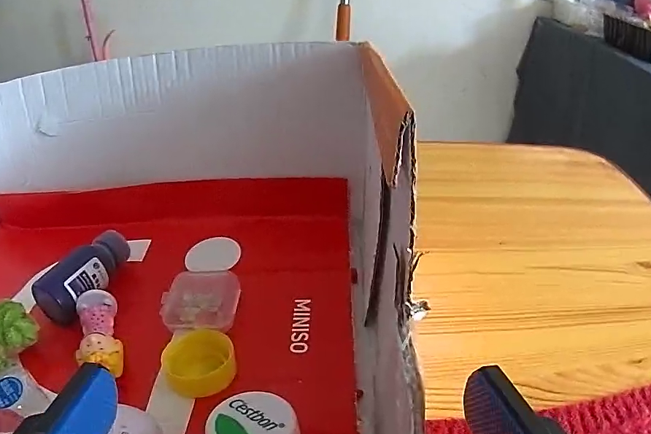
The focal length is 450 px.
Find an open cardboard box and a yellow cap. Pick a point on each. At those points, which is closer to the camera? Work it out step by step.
Open cardboard box: at (175, 93), depth ≈ 24.1 cm
Yellow cap: at (198, 362), depth ≈ 18.0 cm
Depths: 18.0 < 24.1
Answer: yellow cap
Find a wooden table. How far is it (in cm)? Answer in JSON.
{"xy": [569, 253], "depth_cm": 24.6}
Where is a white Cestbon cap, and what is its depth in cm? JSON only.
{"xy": [253, 433], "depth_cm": 13.8}
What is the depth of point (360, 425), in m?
0.155
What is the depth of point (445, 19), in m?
1.072
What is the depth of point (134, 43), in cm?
119.1
